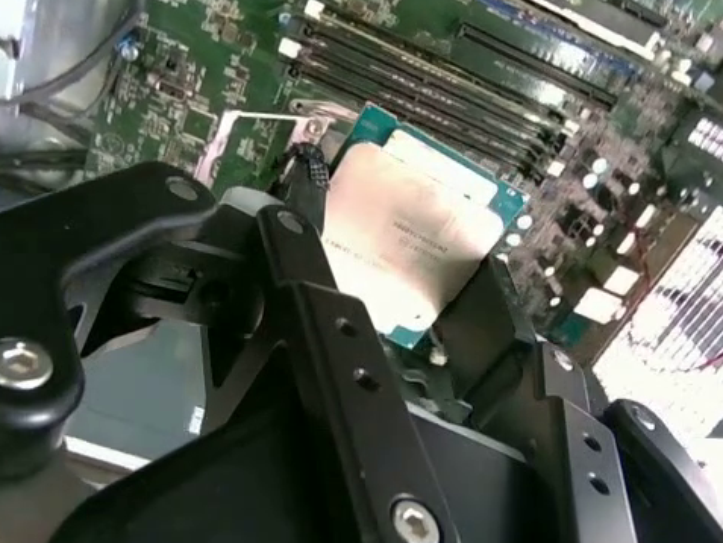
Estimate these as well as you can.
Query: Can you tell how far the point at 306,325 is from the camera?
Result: About 8.6cm.
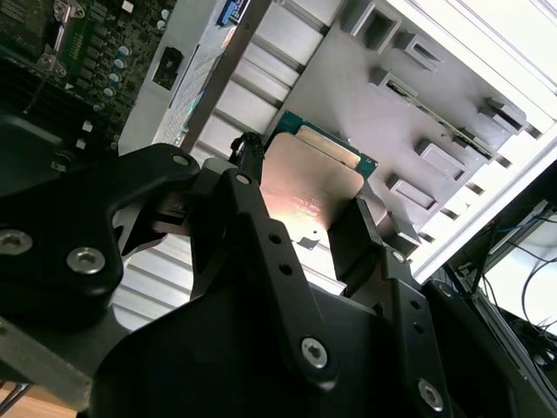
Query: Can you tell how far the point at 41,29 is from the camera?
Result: About 29.2cm.
